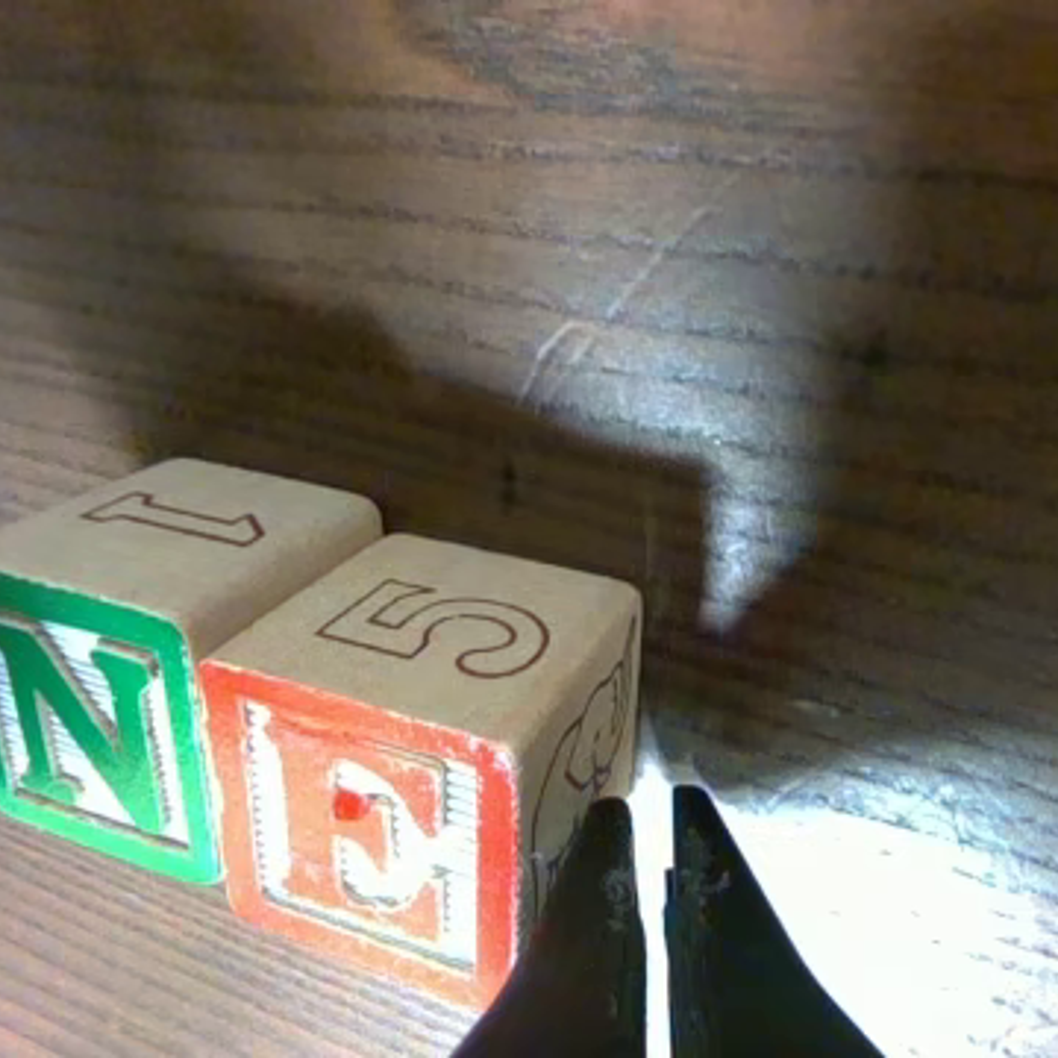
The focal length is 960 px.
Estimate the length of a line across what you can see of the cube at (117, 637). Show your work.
Physical span: about 4.0 cm
Edge pixels: (32, 824), (199, 461)
Span in pixels = sqrt((199 - 32)^2 + (824 - 461)^2) = 400 px
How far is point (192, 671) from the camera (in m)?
0.082
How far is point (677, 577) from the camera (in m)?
0.096
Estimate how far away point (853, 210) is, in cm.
7.8
